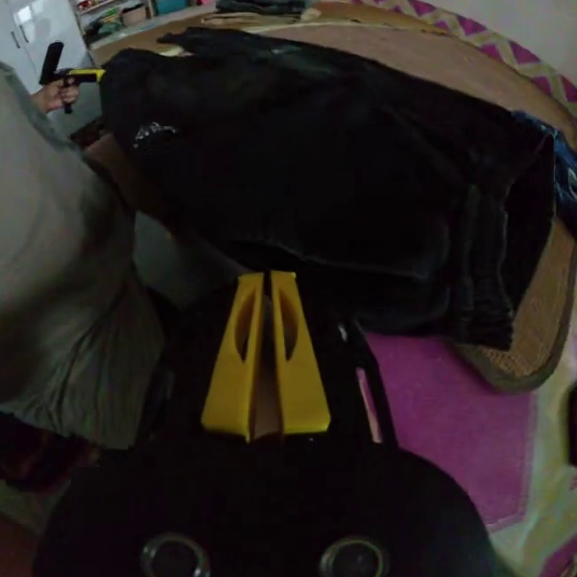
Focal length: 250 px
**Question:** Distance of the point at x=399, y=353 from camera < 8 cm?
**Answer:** no

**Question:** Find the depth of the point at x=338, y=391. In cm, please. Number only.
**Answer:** 6.9

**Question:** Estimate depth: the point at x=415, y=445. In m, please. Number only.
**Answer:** 0.157

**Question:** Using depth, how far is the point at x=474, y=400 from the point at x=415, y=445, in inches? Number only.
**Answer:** 2.5

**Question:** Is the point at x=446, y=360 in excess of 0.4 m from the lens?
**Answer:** no

